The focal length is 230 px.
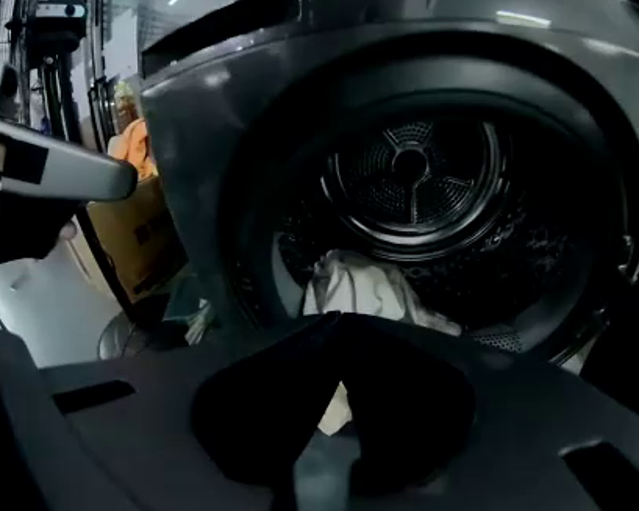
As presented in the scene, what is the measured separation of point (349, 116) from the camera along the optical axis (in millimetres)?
138

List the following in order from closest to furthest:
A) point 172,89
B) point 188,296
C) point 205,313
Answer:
point 172,89 → point 205,313 → point 188,296

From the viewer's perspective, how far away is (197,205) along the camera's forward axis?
212 millimetres

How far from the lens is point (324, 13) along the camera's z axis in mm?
97

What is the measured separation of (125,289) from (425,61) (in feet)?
3.831

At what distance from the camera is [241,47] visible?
0.120m

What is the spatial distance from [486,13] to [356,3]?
3.08 inches

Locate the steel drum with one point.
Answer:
(416, 180)

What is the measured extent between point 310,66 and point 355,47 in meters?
0.031

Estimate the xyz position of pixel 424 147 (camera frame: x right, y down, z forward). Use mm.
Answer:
(256, -257, 507)

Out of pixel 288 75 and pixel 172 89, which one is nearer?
pixel 288 75

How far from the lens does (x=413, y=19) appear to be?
0.087m

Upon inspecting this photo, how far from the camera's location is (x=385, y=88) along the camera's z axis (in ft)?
0.390

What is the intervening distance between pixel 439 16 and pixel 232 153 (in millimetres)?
172

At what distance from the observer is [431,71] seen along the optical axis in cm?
10.7

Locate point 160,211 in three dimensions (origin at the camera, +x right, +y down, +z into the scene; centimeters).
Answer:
(-71.8, -16.7, 96.8)

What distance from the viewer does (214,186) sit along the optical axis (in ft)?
0.637

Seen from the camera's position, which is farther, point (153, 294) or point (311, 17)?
point (153, 294)
